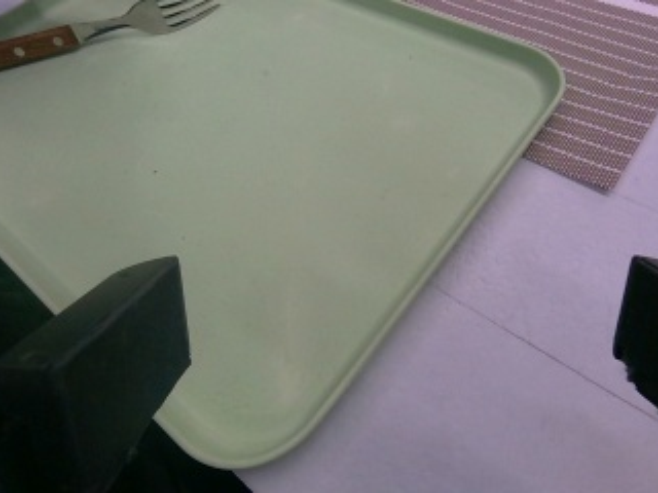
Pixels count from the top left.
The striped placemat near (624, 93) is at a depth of 24.0 cm.
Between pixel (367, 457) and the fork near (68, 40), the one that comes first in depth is pixel (367, 457).
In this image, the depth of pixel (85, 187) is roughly 25.7 cm.
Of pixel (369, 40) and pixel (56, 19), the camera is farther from pixel (56, 19).
